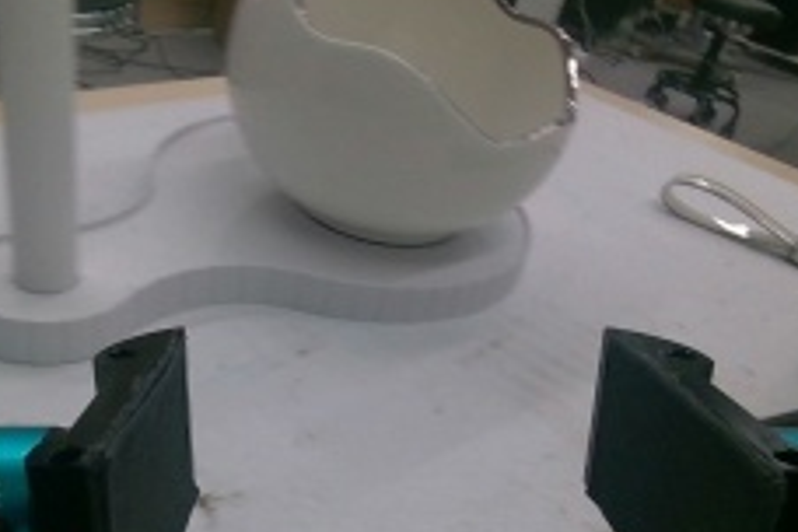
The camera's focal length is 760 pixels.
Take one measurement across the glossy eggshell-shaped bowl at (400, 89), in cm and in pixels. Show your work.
Actual span ≈ 13.2 cm
Edge pixels: (232, 101), (572, 101)
Span in the image = 572 − 232 = 340 px
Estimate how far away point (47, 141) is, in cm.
21.1
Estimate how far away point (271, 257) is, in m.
0.277
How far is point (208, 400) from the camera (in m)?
0.230
